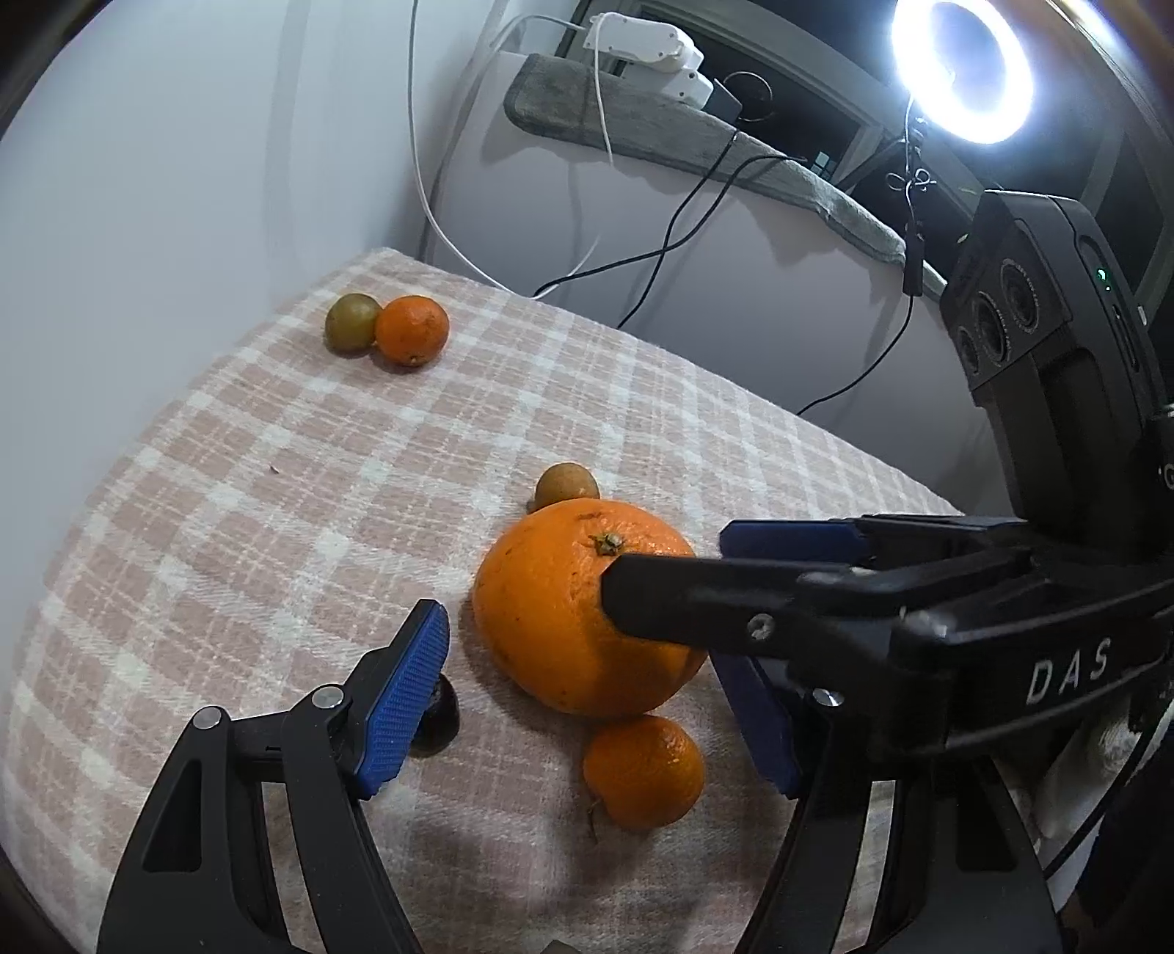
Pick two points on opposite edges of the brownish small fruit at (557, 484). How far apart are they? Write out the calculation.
Actual size: about 2.3 cm
Edges: (536, 489), (593, 478)
Size in pixels = sqrt((593 - 536)^2 + (489 - 478)^2) = 58 px
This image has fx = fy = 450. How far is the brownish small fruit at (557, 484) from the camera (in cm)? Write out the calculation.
Distance from the camera = focal length * actual size / size in pixels = 450 * 2.3 / 58 = 17.8 cm
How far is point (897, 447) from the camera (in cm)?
52.8
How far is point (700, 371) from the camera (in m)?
0.33
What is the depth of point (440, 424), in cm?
20.1
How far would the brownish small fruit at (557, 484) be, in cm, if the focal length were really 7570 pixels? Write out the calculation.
Distance from the camera = focal length * actual size / size in pixels = 7570 * 2.3 / 58 = 300.2 cm
